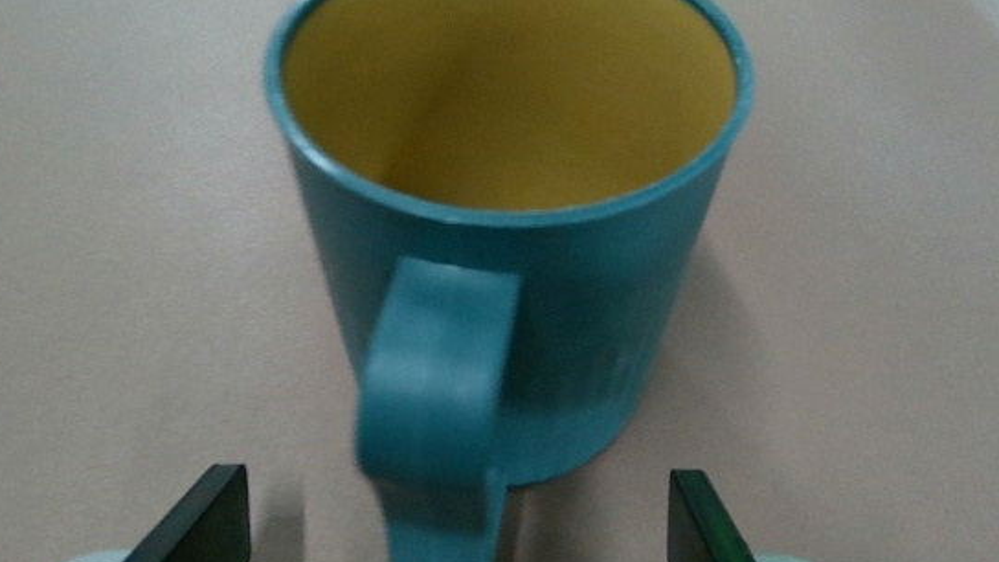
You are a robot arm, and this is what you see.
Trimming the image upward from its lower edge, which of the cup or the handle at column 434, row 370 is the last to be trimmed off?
the cup

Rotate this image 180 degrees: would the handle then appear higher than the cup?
yes

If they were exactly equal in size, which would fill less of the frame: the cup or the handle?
the cup

